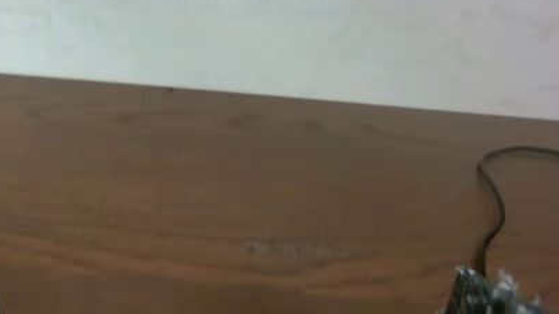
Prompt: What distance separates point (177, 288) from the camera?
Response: 30.6 centimeters

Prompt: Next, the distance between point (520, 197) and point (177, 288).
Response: 36.1 centimeters

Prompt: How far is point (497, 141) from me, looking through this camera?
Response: 59.2 centimeters

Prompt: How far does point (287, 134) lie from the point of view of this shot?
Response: 52.8 centimeters

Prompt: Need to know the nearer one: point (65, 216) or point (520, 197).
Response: point (65, 216)

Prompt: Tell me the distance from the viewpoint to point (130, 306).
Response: 28.7 centimeters

